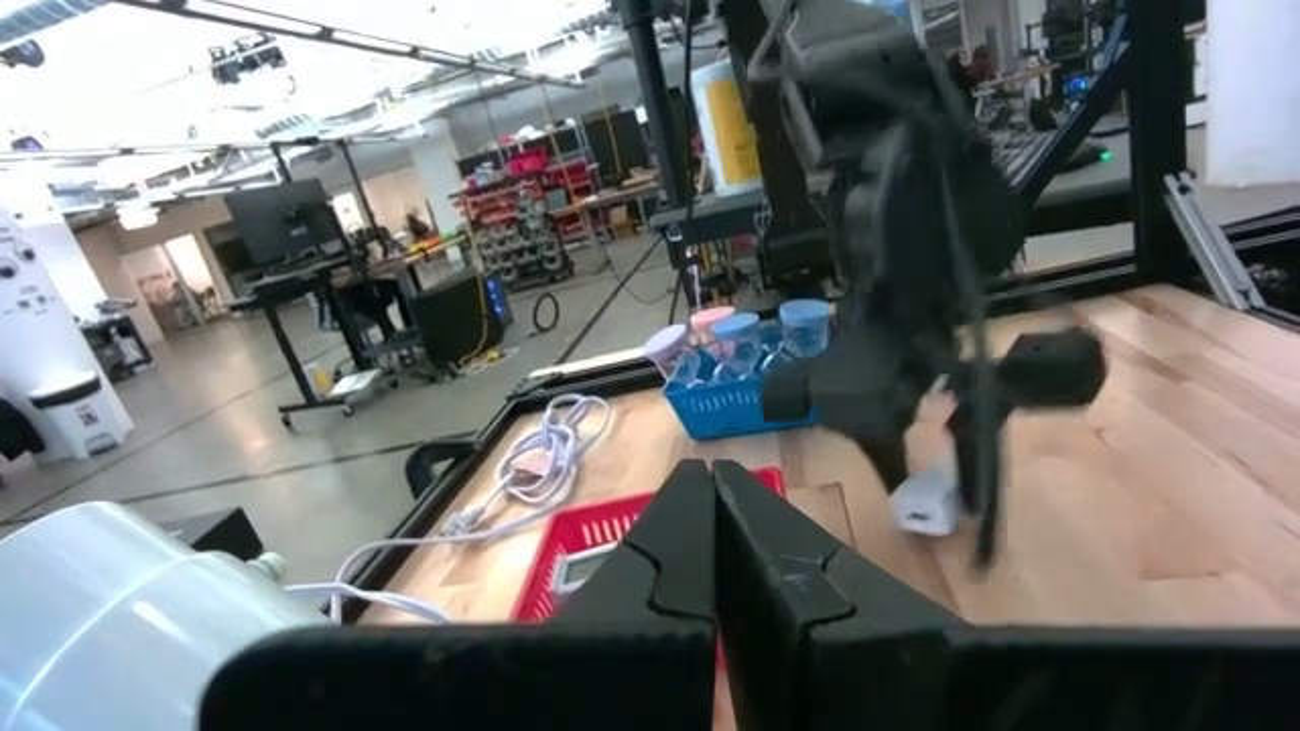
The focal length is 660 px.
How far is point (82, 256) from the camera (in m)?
4.778
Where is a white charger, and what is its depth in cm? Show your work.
Pixel: (923, 500)
Edge pixels: (890, 501), (959, 501)
Size in pixels = 959 - 890 = 69 px
Real size ~ 3.9 cm
Depth = focal length * real size / size in pixels = 660 * 3.9 / 69 = 37.3 cm
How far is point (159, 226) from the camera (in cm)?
496.0
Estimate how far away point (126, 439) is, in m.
4.725
